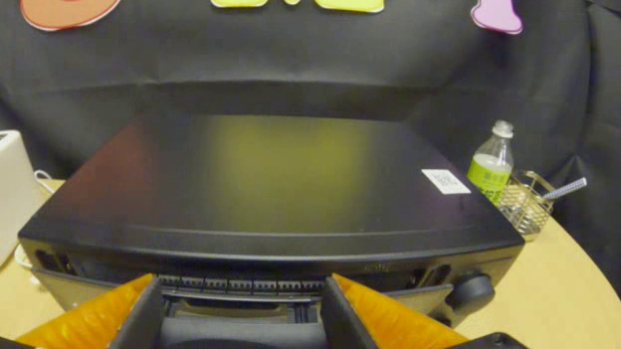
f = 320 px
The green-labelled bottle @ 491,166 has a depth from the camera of 38.0 centimetres.
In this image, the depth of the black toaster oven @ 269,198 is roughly 19.9 centimetres.
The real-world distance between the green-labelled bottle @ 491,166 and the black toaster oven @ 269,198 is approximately 32.7 centimetres.
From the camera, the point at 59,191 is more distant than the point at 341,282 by 2.5 centimetres.
